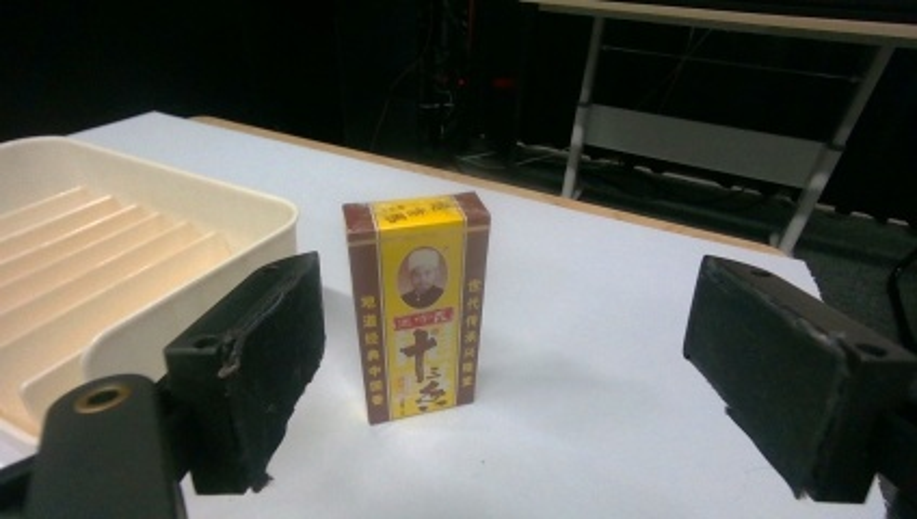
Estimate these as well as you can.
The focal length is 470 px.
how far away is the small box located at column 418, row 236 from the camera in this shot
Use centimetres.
18.9 centimetres

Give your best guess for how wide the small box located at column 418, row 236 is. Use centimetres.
5.7 centimetres

